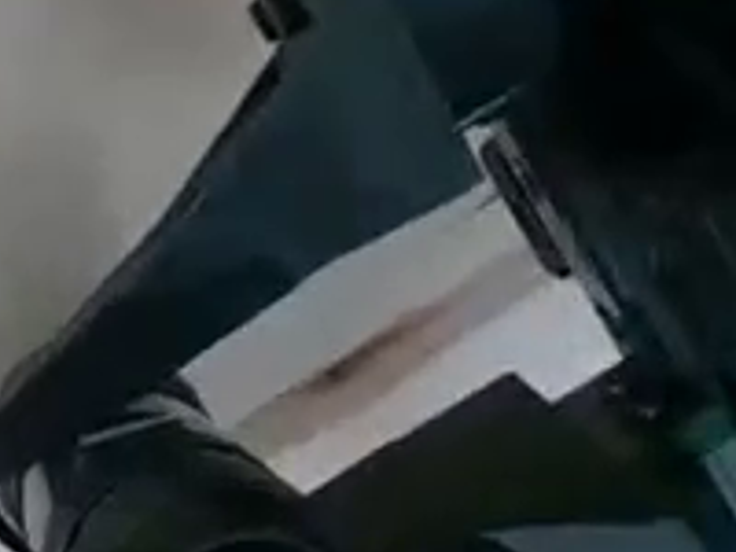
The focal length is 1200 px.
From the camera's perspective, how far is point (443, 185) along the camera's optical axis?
13.7cm

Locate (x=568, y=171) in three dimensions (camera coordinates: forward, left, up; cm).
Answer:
(13.9, -2.1, 1.1)

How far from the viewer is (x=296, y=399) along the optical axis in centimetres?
21.3

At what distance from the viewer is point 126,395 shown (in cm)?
14.7

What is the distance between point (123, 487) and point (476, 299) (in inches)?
4.24

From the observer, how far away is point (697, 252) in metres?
0.135

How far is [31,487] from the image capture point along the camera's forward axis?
0.148 m

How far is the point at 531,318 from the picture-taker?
0.751 ft

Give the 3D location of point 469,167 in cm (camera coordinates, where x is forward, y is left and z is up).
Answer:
(13.7, -1.0, 1.2)

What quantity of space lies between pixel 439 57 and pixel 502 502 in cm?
5.2

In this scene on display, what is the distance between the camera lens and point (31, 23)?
0.629ft

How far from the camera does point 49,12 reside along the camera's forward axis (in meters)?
0.193

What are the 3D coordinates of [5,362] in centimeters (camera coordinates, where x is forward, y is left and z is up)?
(19.3, 6.1, -1.4)

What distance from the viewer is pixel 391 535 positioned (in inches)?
5.75
